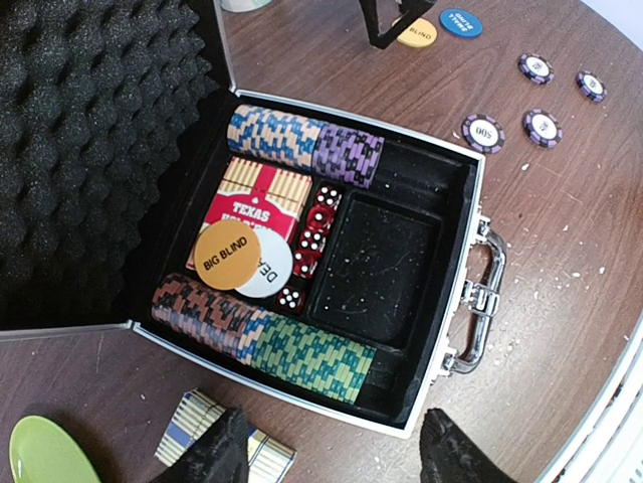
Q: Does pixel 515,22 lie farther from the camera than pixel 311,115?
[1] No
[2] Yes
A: [2]
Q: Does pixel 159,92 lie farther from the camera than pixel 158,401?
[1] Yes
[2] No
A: [2]
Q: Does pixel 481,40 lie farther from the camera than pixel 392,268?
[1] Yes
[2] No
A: [1]
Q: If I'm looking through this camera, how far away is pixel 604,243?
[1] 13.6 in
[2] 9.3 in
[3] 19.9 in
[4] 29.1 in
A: [2]
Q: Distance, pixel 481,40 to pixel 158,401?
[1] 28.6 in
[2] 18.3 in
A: [2]
